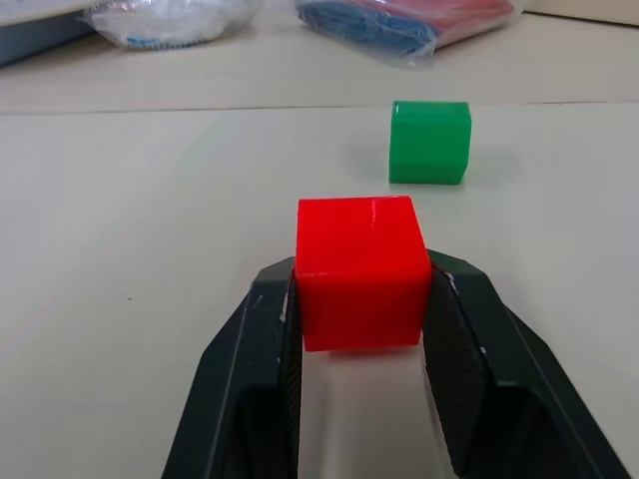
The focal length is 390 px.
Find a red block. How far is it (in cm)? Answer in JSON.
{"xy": [361, 270], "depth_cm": 8.0}
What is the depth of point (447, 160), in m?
0.150
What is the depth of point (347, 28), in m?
0.339
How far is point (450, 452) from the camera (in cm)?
6.9
